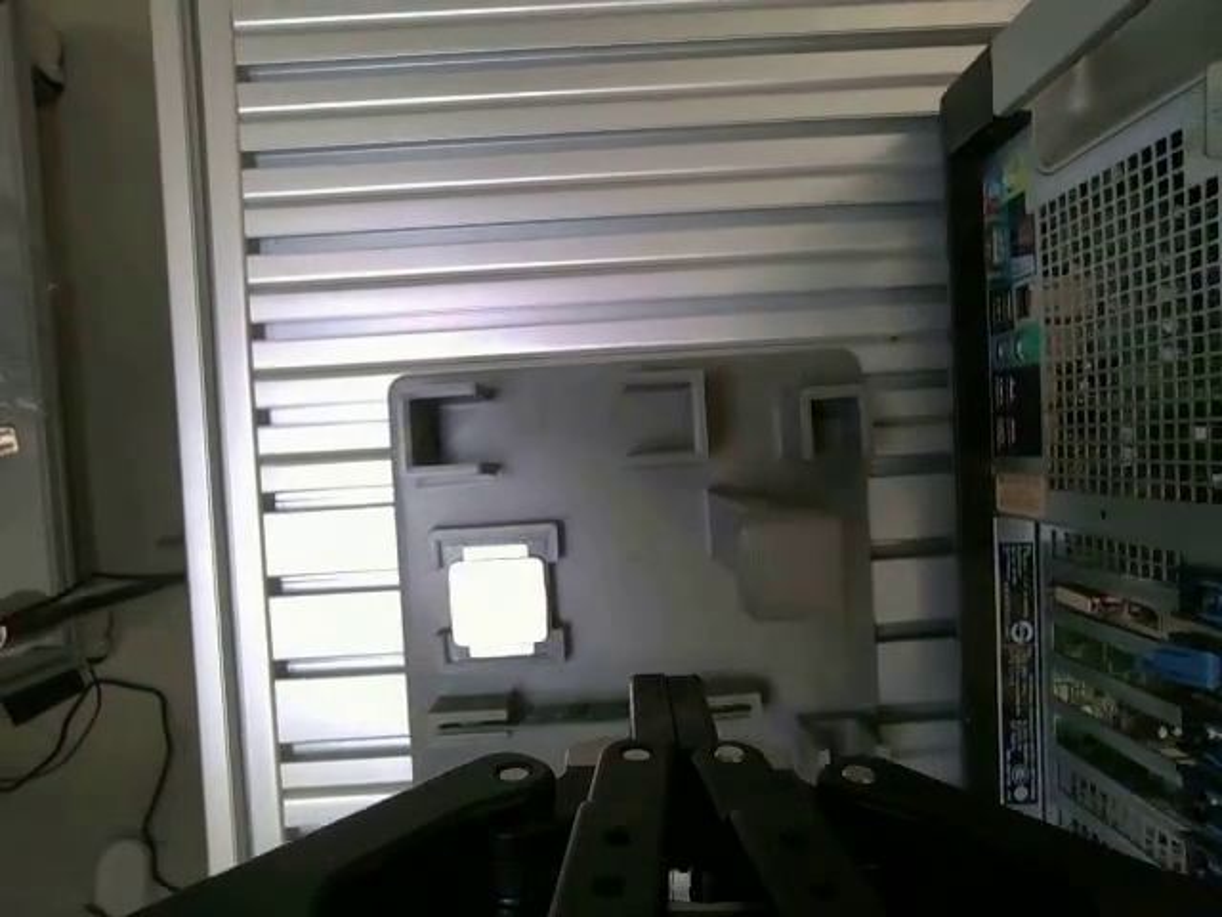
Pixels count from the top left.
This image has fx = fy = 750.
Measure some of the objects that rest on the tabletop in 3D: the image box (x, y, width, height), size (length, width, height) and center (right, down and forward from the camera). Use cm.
1. gray plastic tray: [390, 350, 488, 428], [21.4, 17.7, 14.5], [1.1, 4.6, 27.7] cm

